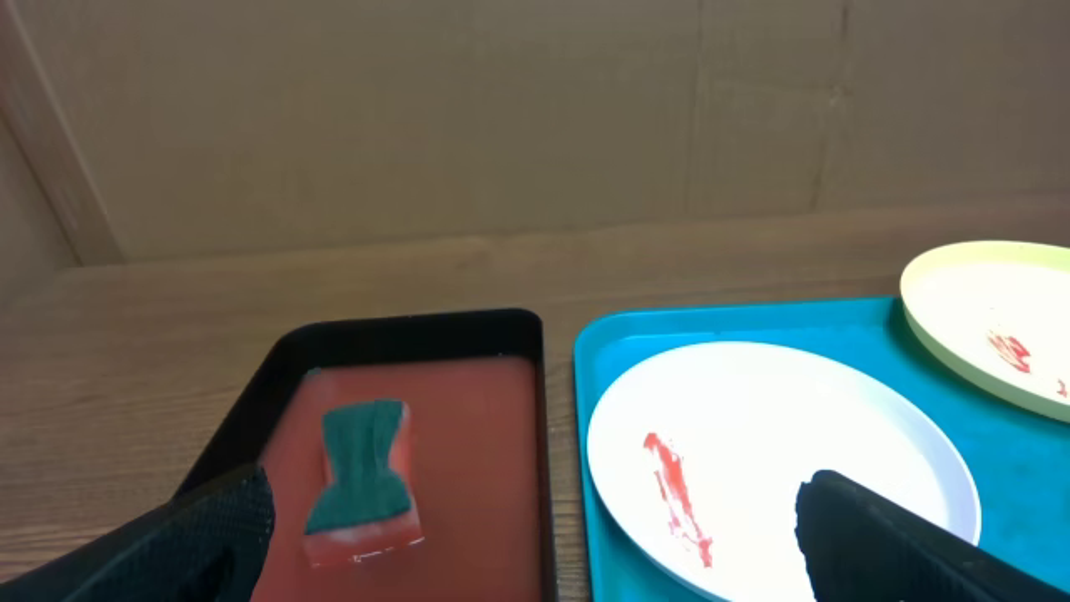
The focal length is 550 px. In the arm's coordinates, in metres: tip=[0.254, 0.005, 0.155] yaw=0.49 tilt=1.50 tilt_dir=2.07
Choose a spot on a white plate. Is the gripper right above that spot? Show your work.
White plate: pixel (786, 452)
Spot straight below the gripper: below the picture
Offset right in the picture ≈ 0.131 m
Offset up in the picture ≈ 0.158 m
Picture right, in the arm's axes = (cos(yaw), sin(yaw)) = (cos(0.49), sin(0.49)) = (0.882, 0.471)
Picture up, in the arm's axes = (-sin(yaw), cos(yaw)) = (-0.471, 0.882)
Move = offset right × picture right + offset up × picture up = 0.131 × (0.882, 0.471) + 0.158 × (-0.471, 0.882) = (0.041, 0.201) m
Target = tip + move = (0.254, 0.005) + (0.041, 0.201) = (0.295, 0.206) m
Distance to move = √(0.041² + 0.201²) = 0.205 m
Lined up (within 0.02 m)? 0.205 ≥ 0.02, so no
